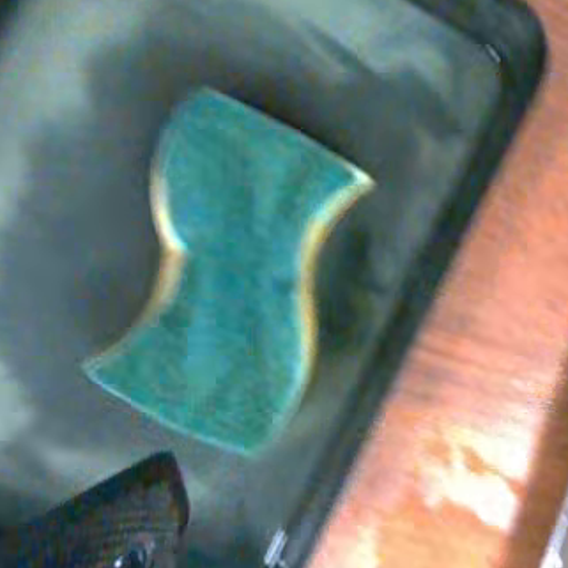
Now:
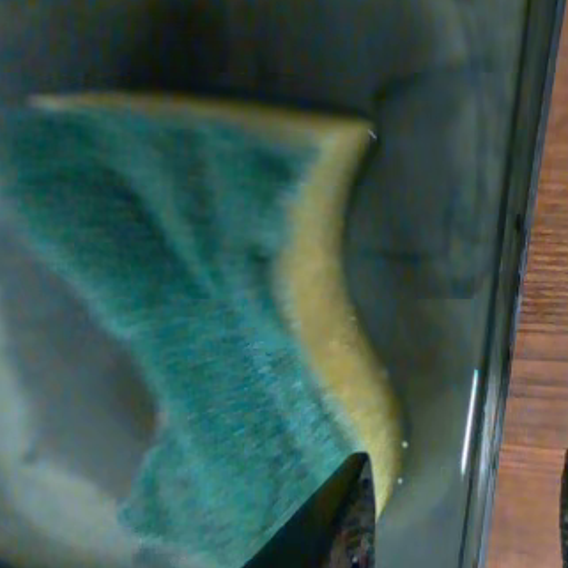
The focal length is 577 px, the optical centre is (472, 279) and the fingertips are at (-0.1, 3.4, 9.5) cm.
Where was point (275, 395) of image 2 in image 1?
[264, 308]
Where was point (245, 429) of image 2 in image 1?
[237, 323]
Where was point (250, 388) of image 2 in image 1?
[252, 298]
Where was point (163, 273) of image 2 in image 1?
[238, 210]
